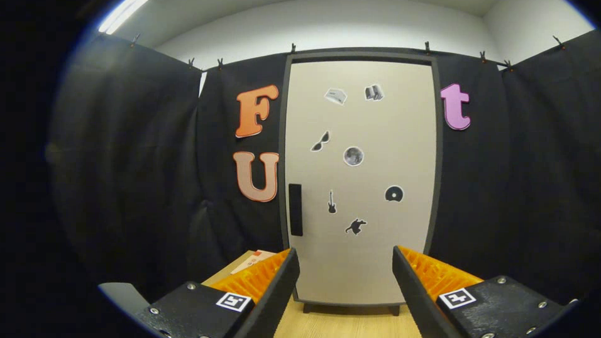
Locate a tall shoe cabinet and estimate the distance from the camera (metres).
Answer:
(362, 181), 0.407 metres

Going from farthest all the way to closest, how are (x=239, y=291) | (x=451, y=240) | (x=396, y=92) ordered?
1. (x=451, y=240)
2. (x=396, y=92)
3. (x=239, y=291)

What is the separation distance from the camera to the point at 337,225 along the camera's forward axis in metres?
0.43

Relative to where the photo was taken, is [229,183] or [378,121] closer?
[378,121]

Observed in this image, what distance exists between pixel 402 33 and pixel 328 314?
162.1cm

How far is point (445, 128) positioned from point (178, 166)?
1424mm

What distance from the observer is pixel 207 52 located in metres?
1.25

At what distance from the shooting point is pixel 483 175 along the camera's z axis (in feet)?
2.37

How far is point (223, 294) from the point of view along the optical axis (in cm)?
7.7

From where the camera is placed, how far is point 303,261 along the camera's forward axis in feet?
1.54

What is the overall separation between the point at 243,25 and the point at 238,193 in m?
1.41

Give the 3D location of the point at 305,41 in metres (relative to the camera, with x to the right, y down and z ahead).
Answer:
(-0.015, -0.875, 1.014)

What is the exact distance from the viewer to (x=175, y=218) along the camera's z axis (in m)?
0.97

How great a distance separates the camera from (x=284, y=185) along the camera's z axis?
1.493 feet

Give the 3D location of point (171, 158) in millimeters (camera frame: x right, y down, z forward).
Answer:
(-732, -60, 991)

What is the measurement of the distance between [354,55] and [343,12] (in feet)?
3.48

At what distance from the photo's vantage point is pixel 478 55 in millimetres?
685

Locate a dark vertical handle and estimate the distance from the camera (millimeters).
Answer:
(295, 209), 444 millimeters

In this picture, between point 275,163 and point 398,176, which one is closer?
point 398,176
